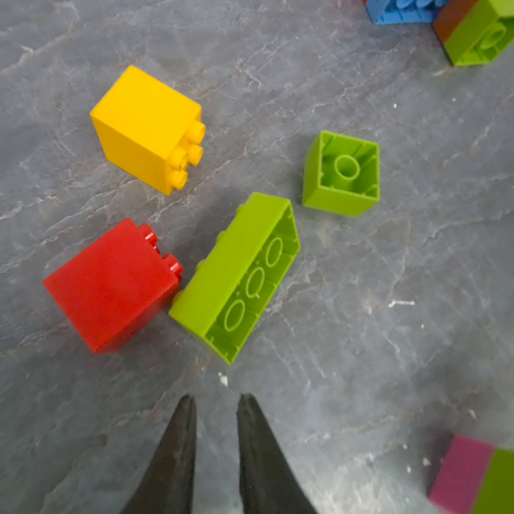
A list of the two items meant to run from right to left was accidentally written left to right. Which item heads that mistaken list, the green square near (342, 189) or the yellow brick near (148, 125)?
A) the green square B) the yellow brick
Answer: B)
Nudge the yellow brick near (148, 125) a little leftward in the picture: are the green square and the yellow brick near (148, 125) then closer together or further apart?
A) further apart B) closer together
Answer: A)
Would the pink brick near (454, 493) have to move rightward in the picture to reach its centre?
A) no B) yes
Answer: A)
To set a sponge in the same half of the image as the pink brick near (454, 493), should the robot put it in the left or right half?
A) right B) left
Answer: A)
